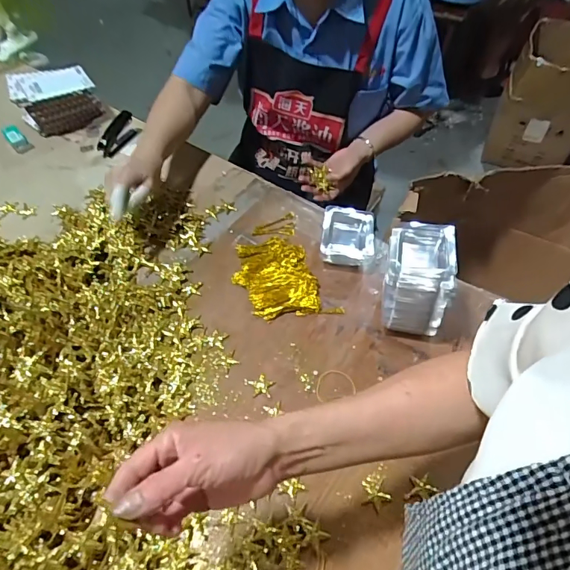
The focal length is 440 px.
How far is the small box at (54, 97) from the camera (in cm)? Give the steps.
Endpoints: (9, 98), (95, 87)
Actual size ≈ 17.9 cm
Size in the image = √((95 - 9)² + (98 - 87)²) = 87 px
Distance from the camera = focal length × actual size / size in the image = 440 × 17.9 / 87 = 90.5 cm
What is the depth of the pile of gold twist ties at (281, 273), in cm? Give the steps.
Endpoints: (237, 245), (343, 312)
Actual size ≈ 19.6 cm
Size in the image = √((343 - 237)² + (312 - 245)²) = 125 px
Distance from the camera = focal length × actual size / size in the image = 440 × 19.6 / 125 = 69.0 cm
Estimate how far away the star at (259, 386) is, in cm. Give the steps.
Endpoints: (244, 383), (274, 383)
Actual size ≈ 4.1 cm
Size in the image = 274 - 244 = 30 px
Distance from the camera = focal length × actual size / size in the image = 440 × 4.1 / 30 = 60.1 cm
